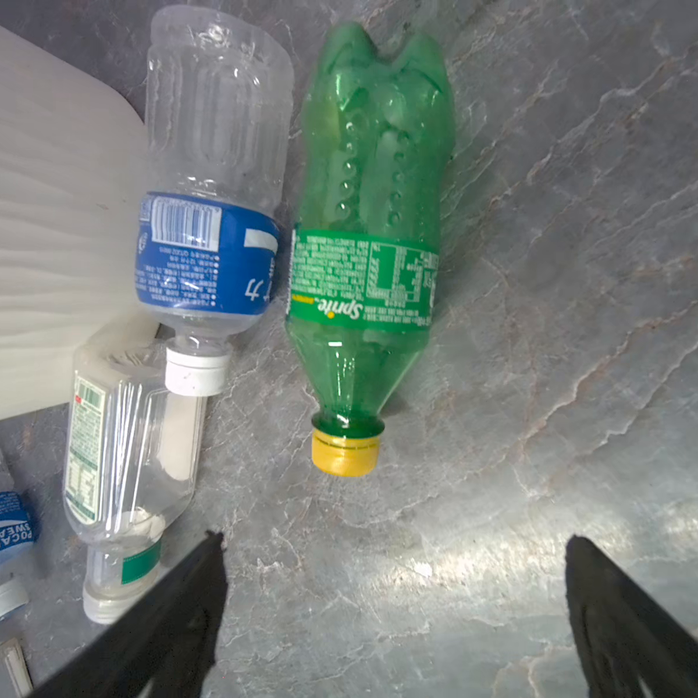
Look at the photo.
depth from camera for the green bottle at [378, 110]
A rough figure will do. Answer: 5 inches
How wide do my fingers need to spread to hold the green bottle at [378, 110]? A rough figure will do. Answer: 2 inches
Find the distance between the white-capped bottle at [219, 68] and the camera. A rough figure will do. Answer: 6 inches
